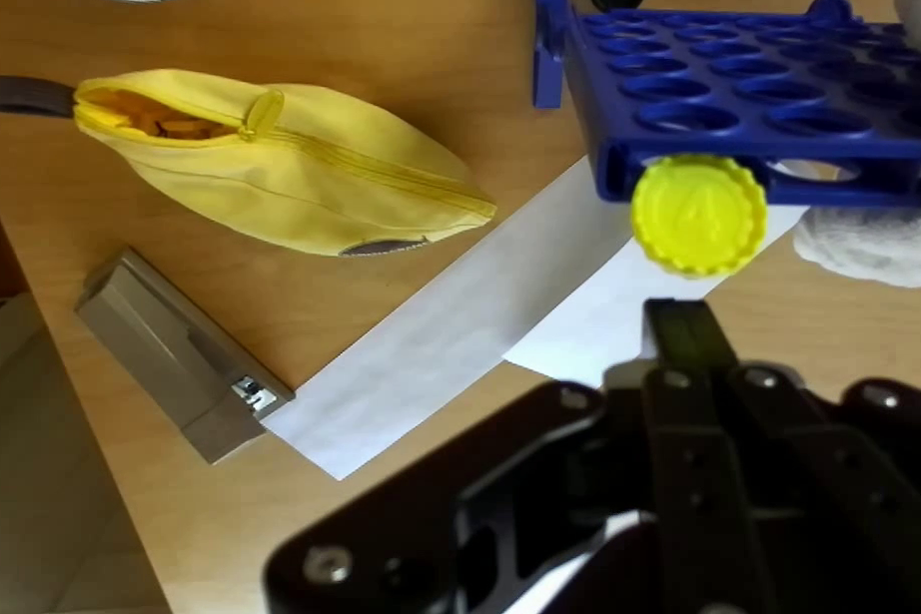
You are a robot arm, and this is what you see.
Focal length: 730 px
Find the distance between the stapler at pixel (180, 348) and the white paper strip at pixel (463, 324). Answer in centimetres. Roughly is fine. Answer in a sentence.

distance from the stapler at pixel (180, 348) to the white paper strip at pixel (463, 324) is roughly 17 cm

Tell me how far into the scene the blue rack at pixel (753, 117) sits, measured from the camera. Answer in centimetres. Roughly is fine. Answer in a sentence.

Measured from the camera, the blue rack at pixel (753, 117) is 19 cm away.

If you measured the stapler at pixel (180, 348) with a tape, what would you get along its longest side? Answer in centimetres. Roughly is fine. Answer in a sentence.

The true length of the stapler at pixel (180, 348), not its pixel size, is 13 cm.

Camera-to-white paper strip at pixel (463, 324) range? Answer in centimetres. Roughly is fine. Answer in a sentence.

The estimated depth of the white paper strip at pixel (463, 324) from the camera is 47 cm.

